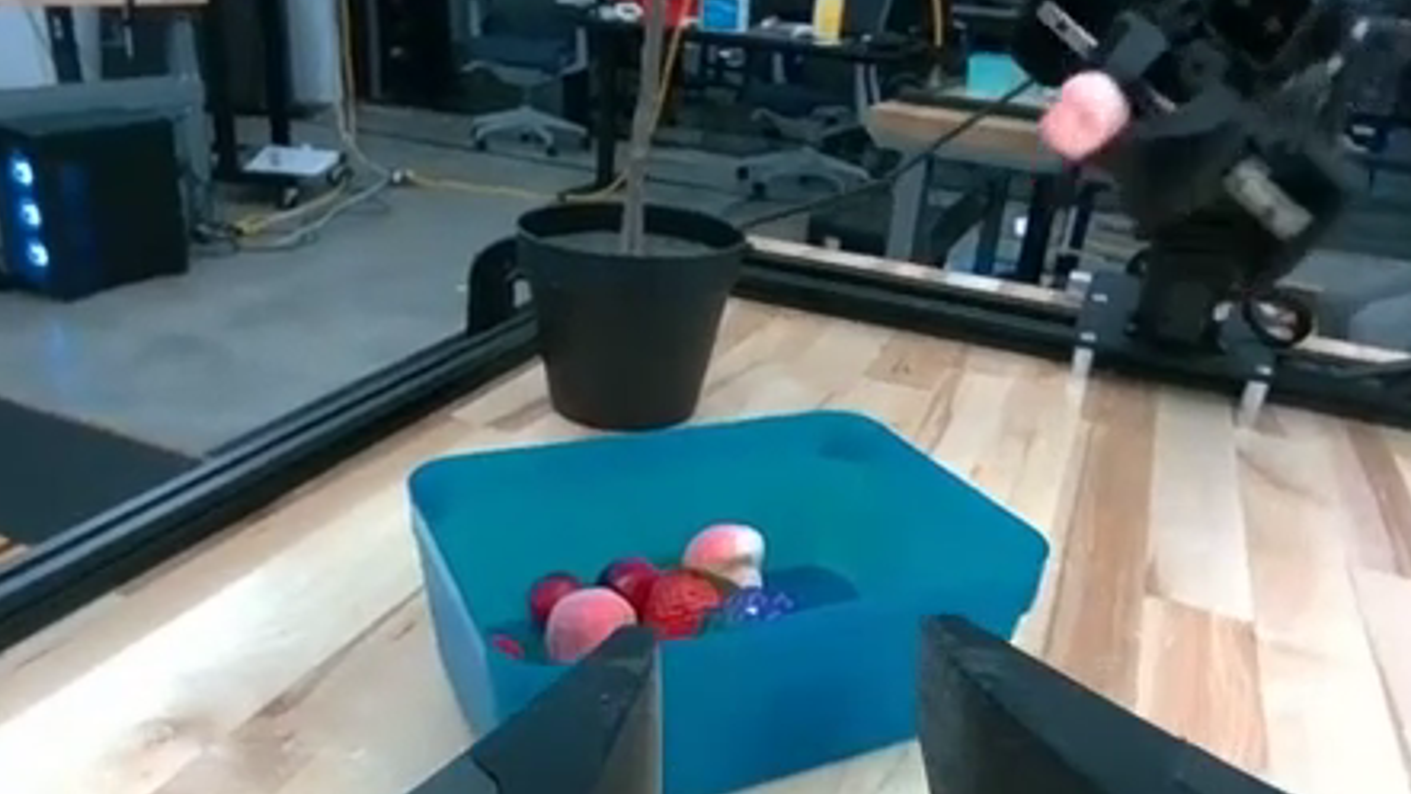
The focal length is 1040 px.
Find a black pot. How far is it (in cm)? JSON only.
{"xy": [625, 308], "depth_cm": 51.5}
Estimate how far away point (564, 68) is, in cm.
526.9
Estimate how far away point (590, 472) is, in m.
0.379
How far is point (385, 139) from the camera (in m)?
5.432
